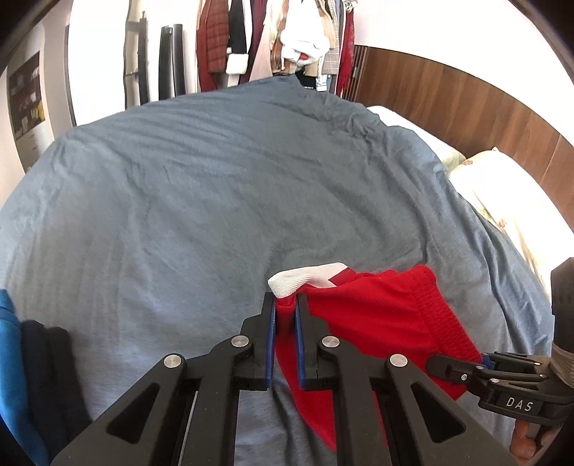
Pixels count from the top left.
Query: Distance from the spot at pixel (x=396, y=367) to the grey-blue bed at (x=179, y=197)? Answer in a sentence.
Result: Measured in 3D, the distance from the grey-blue bed at (x=179, y=197) to the spot at pixel (x=396, y=367) is 37.5 cm.
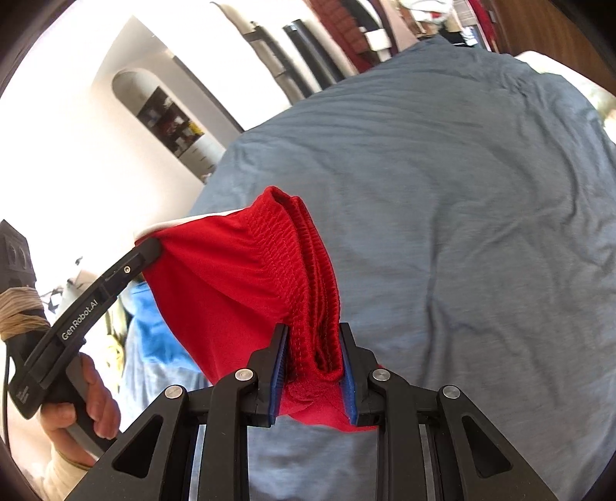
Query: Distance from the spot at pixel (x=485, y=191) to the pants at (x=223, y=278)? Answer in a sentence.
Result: Measured in 3D, the distance from the pants at (x=223, y=278) to the spot at pixel (x=485, y=191) is 39.1 cm.
